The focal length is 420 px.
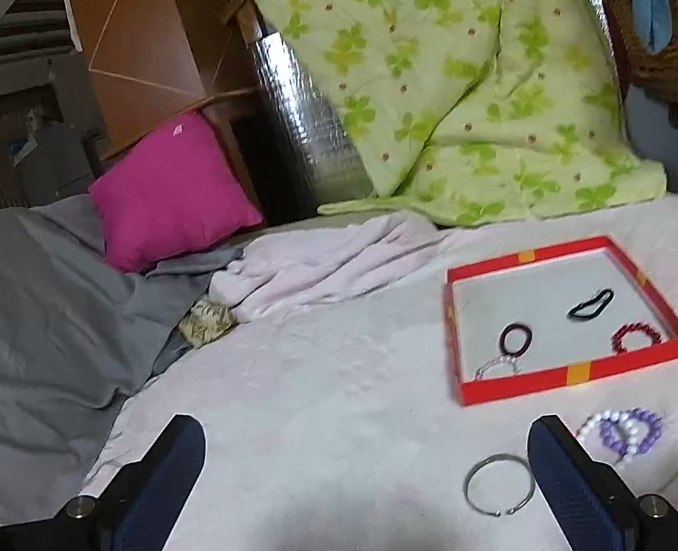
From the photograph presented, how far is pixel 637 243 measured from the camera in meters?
0.567

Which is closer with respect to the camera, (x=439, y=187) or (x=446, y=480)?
(x=446, y=480)

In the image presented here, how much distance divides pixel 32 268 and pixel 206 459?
0.618m

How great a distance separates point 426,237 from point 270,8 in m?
0.814

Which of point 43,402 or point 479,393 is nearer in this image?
point 479,393

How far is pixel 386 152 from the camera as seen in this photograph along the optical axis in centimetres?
105.6

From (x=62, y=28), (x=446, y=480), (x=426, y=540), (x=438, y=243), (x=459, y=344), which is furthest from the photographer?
(x=62, y=28)

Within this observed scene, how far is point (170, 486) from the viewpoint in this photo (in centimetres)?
8.8

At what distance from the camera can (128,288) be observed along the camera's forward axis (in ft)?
2.704

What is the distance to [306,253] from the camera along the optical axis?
2.742ft

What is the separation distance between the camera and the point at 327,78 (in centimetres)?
107.0

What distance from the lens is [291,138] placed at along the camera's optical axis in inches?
48.34

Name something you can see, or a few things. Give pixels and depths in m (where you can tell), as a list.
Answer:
- black hair tie [592,304]
- red shallow box [571,376]: 0.368 m
- red bead bracelet [636,337]
- silver bangle [496,483]
- pink pillow [170,191]: 0.927 m
- white bead bracelet [602,430]

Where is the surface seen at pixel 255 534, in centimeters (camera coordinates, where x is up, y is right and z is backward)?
(-25.1, -8.6, -34.6)

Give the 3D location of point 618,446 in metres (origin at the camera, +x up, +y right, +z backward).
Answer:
(-0.148, 0.246, -0.284)

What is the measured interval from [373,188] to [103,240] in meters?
0.729

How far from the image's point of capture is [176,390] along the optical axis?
0.644 meters

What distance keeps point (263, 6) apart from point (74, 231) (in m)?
0.808
